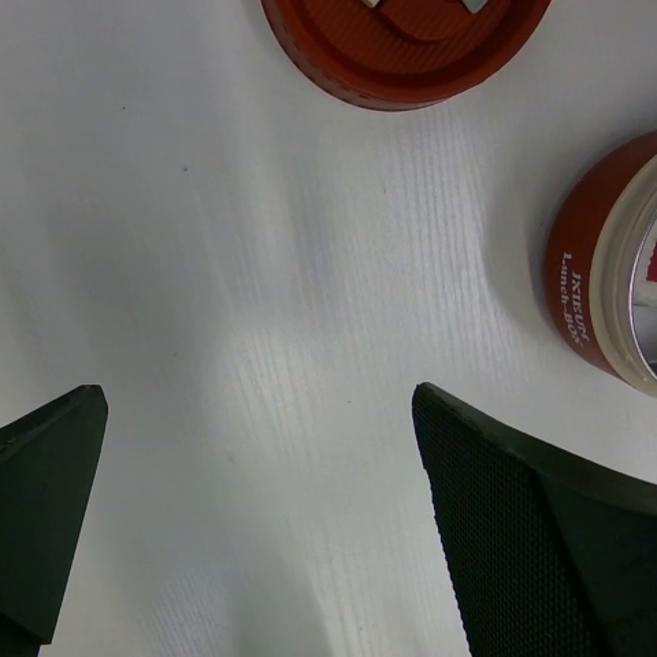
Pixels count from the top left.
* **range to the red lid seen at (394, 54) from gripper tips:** 15 centimeters.
